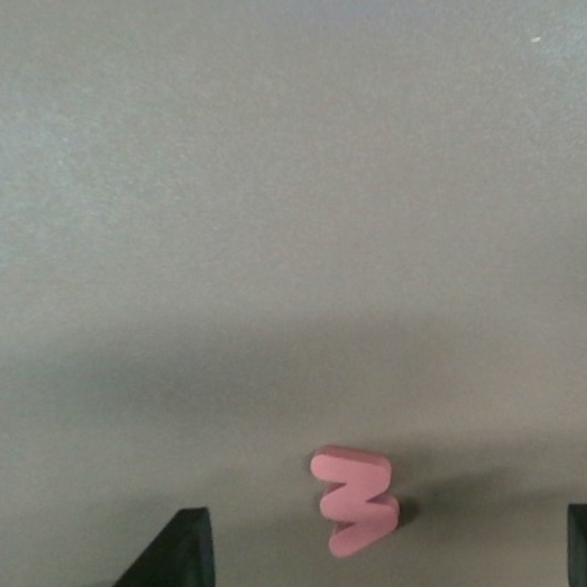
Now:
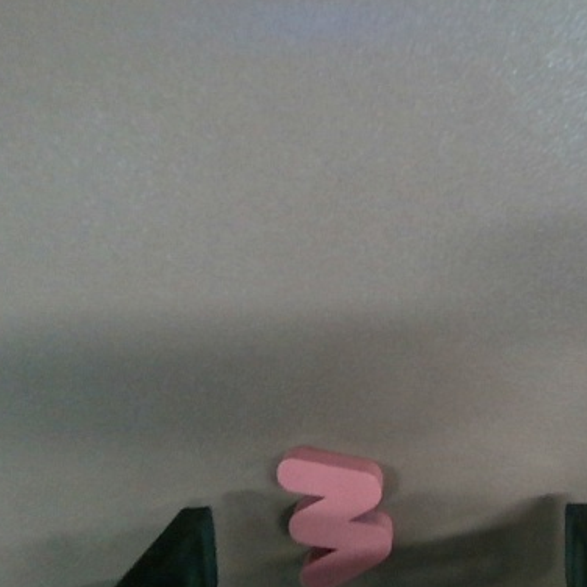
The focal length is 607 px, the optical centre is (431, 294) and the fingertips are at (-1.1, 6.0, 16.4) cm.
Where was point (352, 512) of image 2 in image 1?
[367, 495]
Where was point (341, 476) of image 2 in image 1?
[358, 467]
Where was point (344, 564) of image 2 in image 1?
[363, 533]
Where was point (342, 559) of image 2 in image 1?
[361, 530]
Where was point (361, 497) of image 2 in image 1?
[374, 483]
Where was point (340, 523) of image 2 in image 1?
[358, 504]
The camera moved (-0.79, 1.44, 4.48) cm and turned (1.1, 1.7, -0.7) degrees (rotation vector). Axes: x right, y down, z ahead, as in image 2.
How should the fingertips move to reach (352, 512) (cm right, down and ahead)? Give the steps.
In image 1: (367, 495)
Lens distortion: small
Corrected for the turn = (367, 495) rotated by (-1.1, -1.7, 0.7) degrees = (346, 508)
Shift in x = 346 − 352 = -6 px, too small to triangulate
Depth by eye ≈ 14.6 cm
Right of the camera = (x − centre x) × depth ÷ focal length = (352 − 431) × 14.6 ÷ 607 = -1.9 cm
Down from the camera = (y − centre y) × depth ÷ focal length = (512 − 294) × 14.6 ÷ 607 = 5.2 cm
From the fingertips = (right, down, depth) − fingertips = (-1.9, 5.2, 14.6) − (-1.1, 6.0, 16.4) = (-0.8, -0.8, -1.8) cm
Between the fingers? yes
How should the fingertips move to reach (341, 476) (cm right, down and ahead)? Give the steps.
In image 1: (358, 467)
Lens distortion: small
Corrected for the turn = (358, 467) rotated by (-1.1, -1.7, 0.7) degrees = (337, 479)
Shift in x = 337 − 341 = -4 px, too small to triangulate
Depth by eye ≈ 14.5 cm
Right of the camera = (x − centre x) × depth ÷ focal length = (341 − 431) × 14.5 ÷ 607 = -2.1 cm
Down from the camera = (y − centre y) × depth ÷ focal length = (476 − 294) × 14.5 ÷ 607 = 4.3 cm
From the fingertips = (right, down, depth) − fingertips = (-2.1, 4.3, 14.5) − (-1.1, 6.0, 16.4) = (-1.0, -1.7, -1.9) cm
Between the fingers? no
